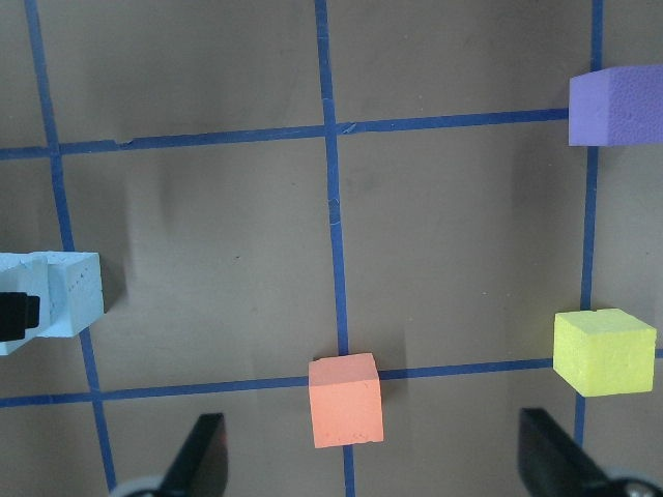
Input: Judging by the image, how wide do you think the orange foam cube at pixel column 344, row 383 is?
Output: Approximately 59 millimetres
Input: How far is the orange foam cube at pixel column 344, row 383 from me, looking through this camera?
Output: Approximately 409 millimetres
